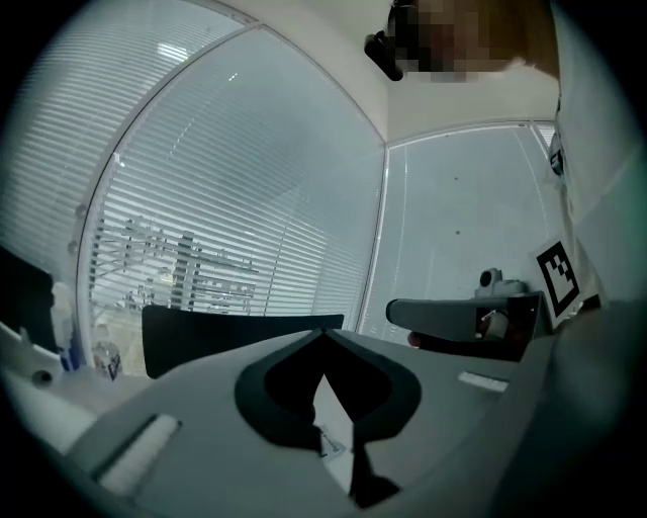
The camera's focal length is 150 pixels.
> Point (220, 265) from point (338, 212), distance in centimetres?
51.3 cm
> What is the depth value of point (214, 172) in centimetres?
32.6 cm
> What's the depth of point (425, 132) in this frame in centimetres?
78.1 cm
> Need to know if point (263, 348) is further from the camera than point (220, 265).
no
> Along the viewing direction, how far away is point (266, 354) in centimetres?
6.8 cm
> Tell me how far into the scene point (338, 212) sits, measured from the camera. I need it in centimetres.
67.5 cm
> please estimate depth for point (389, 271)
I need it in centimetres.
84.8 cm
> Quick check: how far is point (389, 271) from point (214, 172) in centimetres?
90.8 cm
